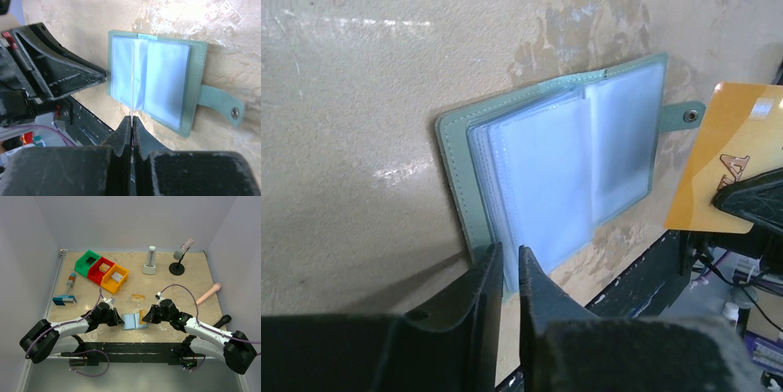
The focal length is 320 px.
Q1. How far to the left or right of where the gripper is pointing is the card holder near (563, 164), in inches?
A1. 1.1 inches right

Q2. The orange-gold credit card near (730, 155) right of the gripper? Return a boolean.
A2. True

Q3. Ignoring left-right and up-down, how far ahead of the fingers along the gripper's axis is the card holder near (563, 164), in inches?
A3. 1.9 inches

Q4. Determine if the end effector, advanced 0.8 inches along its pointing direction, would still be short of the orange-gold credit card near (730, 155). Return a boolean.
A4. True

